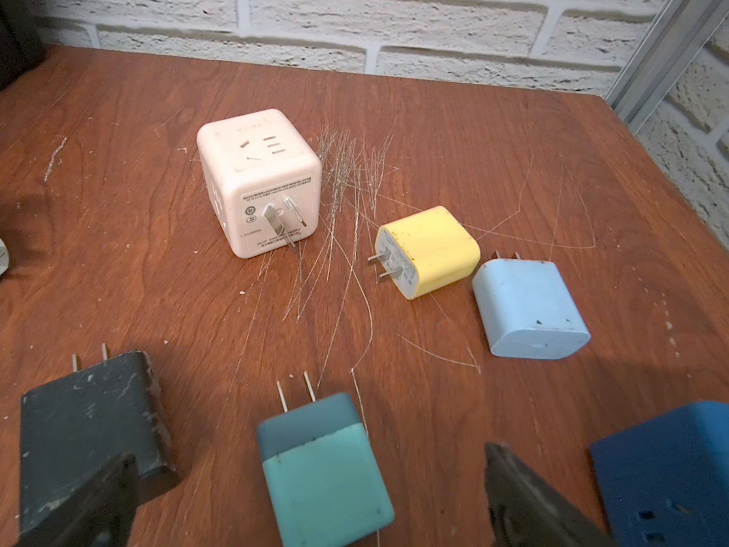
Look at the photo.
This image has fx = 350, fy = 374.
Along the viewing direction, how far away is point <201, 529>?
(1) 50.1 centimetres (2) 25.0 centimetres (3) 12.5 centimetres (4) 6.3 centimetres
(3) 12.5 centimetres
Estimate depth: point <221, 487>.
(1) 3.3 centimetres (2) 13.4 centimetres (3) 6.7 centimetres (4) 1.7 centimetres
(2) 13.4 centimetres
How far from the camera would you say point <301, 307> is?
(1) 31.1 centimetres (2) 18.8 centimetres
(2) 18.8 centimetres
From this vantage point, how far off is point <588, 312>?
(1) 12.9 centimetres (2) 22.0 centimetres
(2) 22.0 centimetres
